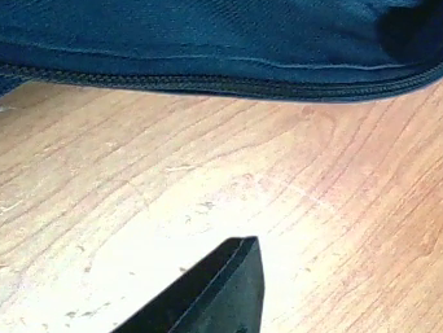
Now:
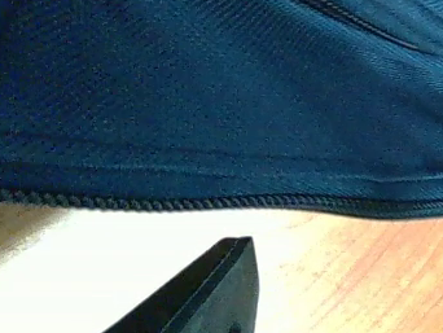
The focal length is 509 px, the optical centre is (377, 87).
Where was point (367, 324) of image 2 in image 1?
[341, 229]
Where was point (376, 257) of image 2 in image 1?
[339, 171]
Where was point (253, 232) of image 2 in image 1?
[222, 148]
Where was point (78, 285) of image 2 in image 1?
[89, 183]
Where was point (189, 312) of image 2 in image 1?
on the gripper
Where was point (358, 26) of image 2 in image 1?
out of view
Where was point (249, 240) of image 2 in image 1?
on the gripper
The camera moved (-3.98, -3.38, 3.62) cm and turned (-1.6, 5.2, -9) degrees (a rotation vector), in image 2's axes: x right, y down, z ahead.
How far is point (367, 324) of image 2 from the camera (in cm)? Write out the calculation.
Same point in image 1: (341, 229)
Lens distortion: small
Corrected for the turn = (341, 229) rotated by (1.6, -5.2, 9) degrees = (274, 204)
Parallax in y = 204 − 324 = -120 px
Pixels from centre = 204 − 87 = 117 px
Depth = (focal length × move down − pixels from centre × move ahead) / parallax = (509 × (-3.38) − 117 × 3.62) / (-120) = (-1720.42 − 423.54) / (-120) = -2143.96 / (-120) = 17.9 cm
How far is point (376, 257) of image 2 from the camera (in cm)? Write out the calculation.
Same point in image 1: (339, 171)
Lens distortion: small
Corrected for the turn = (339, 171) rotated by (1.6, -5.2, 9) degrees = (281, 147)
Parallax in y = 147 − 257 = -110 px
Pixels from centre = 147 − 87 = 60 px
Depth = (focal length × move down − pixels from centre × move ahead) / parallax = (509 × (-3.38) − 60 × 3.62) / (-110) = (-1720.42 − 217.2) / (-110) = -1937.62 / (-110) = 17.6 cm
